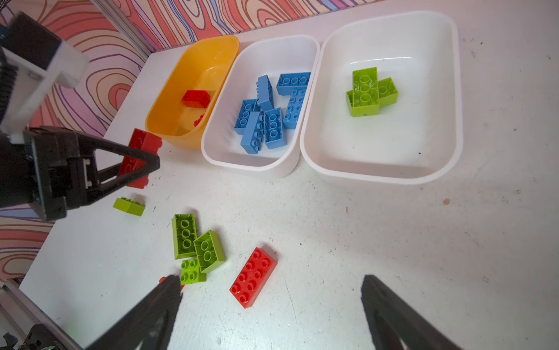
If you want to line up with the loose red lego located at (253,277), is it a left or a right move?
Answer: That's left.
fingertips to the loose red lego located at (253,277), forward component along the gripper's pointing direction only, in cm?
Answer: Looks like 11.2 cm.
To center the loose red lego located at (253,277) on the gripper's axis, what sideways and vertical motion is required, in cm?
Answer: Move the gripper 1.8 cm left and 14.3 cm down.
